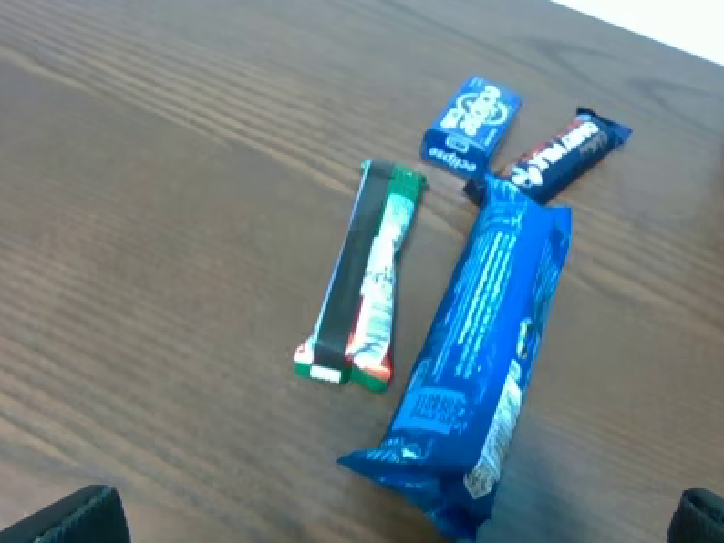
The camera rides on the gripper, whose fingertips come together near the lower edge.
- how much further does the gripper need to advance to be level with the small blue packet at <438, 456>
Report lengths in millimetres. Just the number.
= 80
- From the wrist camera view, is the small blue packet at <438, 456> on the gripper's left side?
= no
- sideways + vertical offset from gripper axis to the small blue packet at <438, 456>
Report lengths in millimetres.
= right by 15, down by 54
